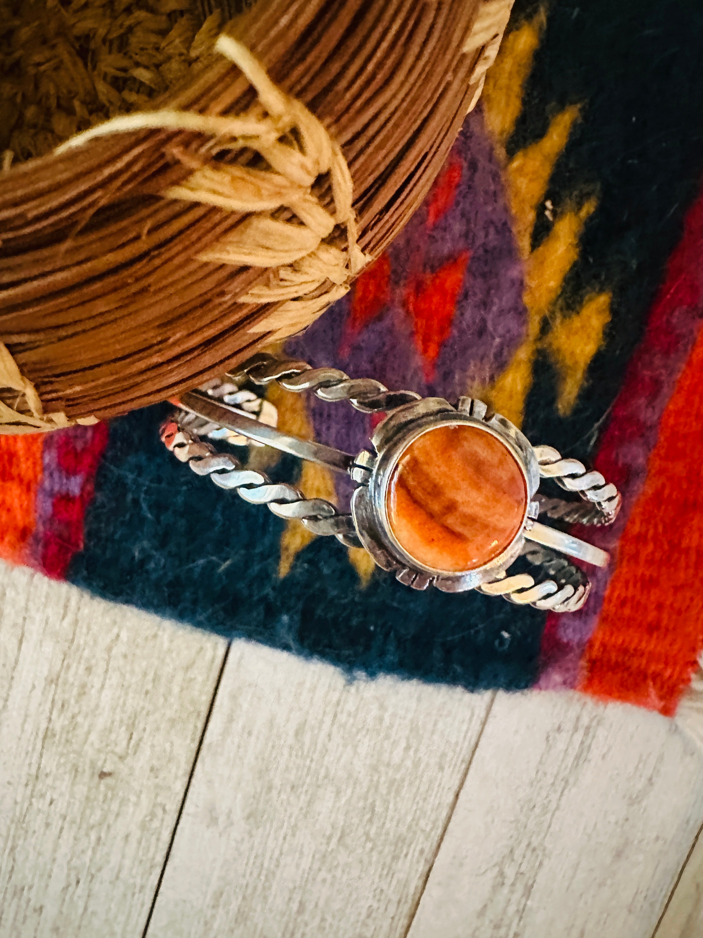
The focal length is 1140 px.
Q: real length of the silver cuff bracelet @ (412,482) (m)?
A: 0.061
Q: How wide does the twisted silver rope band @ (254,482) measure (m)?
A: 0.004
Q: What's the camera depth reading for the silver bezel setting @ (387,463) (m)?
A: 0.148
